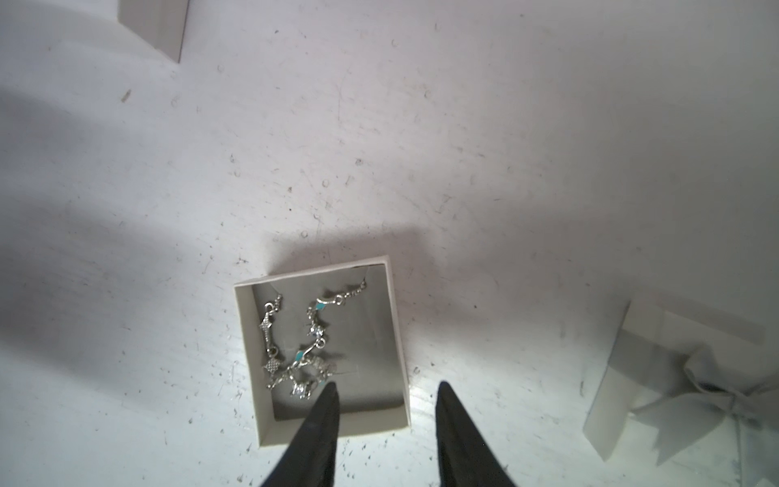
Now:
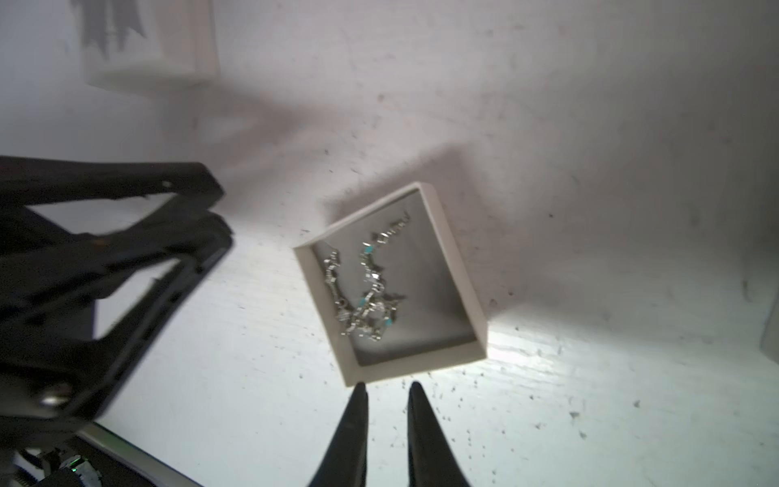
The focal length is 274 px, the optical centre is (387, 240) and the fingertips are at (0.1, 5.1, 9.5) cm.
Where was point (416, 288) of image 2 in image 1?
[356, 349]
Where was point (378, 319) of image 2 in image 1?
[311, 375]
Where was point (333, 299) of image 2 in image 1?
[265, 346]
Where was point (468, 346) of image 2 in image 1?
[392, 411]
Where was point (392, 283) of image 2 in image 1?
[333, 340]
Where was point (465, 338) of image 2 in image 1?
[392, 403]
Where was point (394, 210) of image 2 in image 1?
[353, 274]
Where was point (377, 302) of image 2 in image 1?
[314, 357]
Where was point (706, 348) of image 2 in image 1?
[554, 427]
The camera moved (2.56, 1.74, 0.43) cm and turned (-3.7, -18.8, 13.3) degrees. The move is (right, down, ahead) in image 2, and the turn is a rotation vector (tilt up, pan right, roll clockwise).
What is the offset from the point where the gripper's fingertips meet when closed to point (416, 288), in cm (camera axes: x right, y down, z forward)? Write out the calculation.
Match in image 1: (356, 349)
Lens distortion: small
With the camera's turn undone = (356, 349) rotated by (3.7, 18.8, -13.3) degrees = (470, 326)
Disparity in x = 470 - 416 = 54 px
Pixels from centre = 470 - 387 = 83 px
Depth = (focal length * move right - pixels from centre * move ahead) / disparity = (274 * 2.56 - 83 * 0.43) / 54 = (701.44 - 35.69) / 54 = 665.75 / 54 = 12.3 cm
Right of the camera ≈ 1.3 cm
Down from the camera ≈ 2.0 cm
Offset = (right, down, depth) - fingertips = (1.3, 2.0, 12.3) - (0.1, 5.1, 9.5) = (1.2, -3.1, 2.8) cm
If I closed now, would that point be between the fingertips? no
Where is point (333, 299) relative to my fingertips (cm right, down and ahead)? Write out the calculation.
Match in image 1: (265, 346)
Lens distortion: small
With the camera's turn undone = (265, 346) rotated by (3.7, 18.8, -13.3) degrees = (385, 332)
Disparity in x = 385 - 333 = 52 px
Pixels from centre = 385 - 387 = -2 px
Depth = (focal length * move right - pixels from centre * move ahead) / disparity = (274 * 2.56 - (-2) * 0.43) / 52 = (701.44 - (-0.86)) / 52 = 702.3 / 52 = 13.5 cm
Right of the camera ≈ -2.6 cm
Down from the camera ≈ 2.7 cm
Offset = (right, down, depth) - fingertips = (-2.6, 2.7, 13.5) - (0.1, 5.1, 9.5) = (-2.7, -2.4, 4.0) cm
If I closed now, would that point be between the fingertips? no
